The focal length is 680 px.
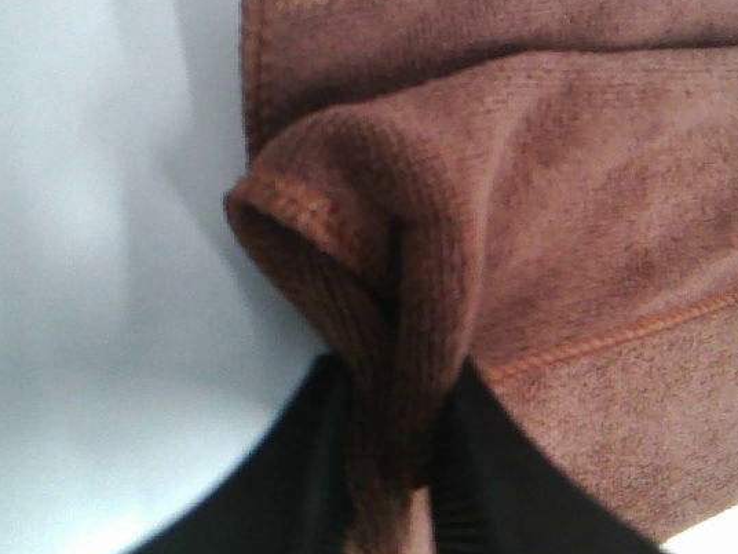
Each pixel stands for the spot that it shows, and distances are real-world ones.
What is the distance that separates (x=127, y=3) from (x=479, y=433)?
0.253ft

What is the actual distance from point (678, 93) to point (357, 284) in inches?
3.06

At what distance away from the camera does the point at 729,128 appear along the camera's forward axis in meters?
0.145

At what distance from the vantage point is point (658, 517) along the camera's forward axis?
0.585 ft

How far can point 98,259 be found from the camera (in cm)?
10.5

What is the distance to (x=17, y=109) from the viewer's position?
0.310ft

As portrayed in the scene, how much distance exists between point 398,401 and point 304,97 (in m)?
0.050

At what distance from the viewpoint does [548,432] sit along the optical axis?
5.95 inches

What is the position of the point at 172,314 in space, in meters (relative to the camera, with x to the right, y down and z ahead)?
(-0.032, 0.006, 0.113)

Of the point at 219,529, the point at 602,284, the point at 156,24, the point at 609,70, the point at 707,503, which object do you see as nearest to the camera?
the point at 219,529

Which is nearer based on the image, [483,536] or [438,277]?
[483,536]

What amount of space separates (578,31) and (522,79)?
0.066 ft

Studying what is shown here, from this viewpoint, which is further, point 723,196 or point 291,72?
point 723,196

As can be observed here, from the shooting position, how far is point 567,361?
14.8cm

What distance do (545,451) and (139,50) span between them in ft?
0.378

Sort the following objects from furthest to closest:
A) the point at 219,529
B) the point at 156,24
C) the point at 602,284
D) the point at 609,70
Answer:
the point at 602,284 → the point at 609,70 → the point at 156,24 → the point at 219,529

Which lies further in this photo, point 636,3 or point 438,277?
point 636,3

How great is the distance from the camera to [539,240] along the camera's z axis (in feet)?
0.433

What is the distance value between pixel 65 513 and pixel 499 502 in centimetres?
7.5

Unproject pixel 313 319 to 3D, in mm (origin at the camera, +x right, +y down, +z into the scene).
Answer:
(-9, 7, 109)

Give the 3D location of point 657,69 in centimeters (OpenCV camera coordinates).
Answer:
(5.6, -4.0, 12.8)

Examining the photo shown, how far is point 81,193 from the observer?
3.99 inches

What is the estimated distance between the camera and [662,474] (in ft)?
0.568
